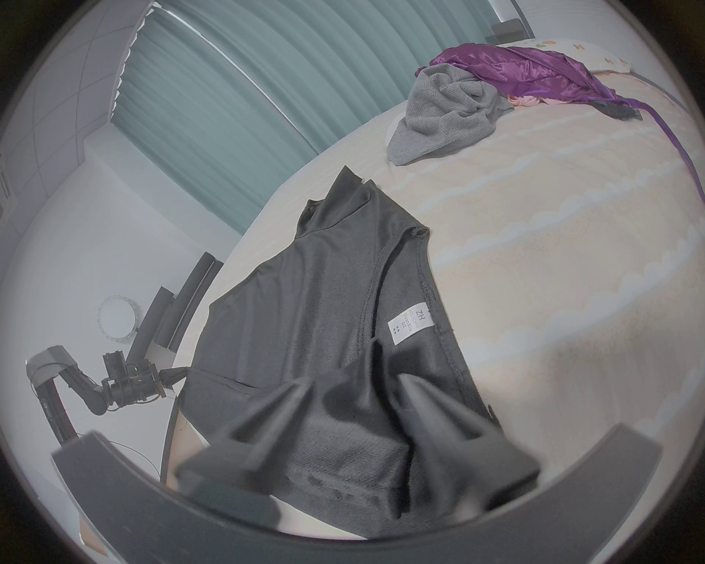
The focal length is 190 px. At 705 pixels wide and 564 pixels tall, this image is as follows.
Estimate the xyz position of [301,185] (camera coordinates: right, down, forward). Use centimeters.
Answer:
(-21.0, -39.5, 71.9)

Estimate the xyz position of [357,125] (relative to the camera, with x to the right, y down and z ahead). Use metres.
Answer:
(0.036, -1.159, 1.159)

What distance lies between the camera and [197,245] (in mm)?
1955

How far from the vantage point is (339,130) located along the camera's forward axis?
121.1cm

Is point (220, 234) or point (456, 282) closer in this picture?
point (456, 282)

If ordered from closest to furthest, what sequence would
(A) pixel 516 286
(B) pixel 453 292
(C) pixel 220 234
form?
(A) pixel 516 286, (B) pixel 453 292, (C) pixel 220 234

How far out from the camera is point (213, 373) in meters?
0.261

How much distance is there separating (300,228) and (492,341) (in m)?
0.337

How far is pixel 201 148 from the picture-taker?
136.8cm

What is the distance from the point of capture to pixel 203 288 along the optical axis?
71.54 inches

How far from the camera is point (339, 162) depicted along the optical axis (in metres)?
0.571

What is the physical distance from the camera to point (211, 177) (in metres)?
1.675

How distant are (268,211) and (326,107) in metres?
0.975

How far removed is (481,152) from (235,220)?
2.767m

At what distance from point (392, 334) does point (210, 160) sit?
7.983 feet

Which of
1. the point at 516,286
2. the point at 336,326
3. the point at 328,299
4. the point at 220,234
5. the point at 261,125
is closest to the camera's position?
the point at 516,286

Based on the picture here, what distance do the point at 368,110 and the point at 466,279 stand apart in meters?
1.533

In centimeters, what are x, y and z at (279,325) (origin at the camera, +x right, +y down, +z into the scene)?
(-9.1, 5.4, 22.6)

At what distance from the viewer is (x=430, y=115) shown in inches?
8.46

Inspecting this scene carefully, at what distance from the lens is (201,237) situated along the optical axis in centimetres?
201.4

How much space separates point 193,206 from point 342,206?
275.7cm

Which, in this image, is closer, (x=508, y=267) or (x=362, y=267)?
(x=508, y=267)

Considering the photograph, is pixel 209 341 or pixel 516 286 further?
pixel 209 341
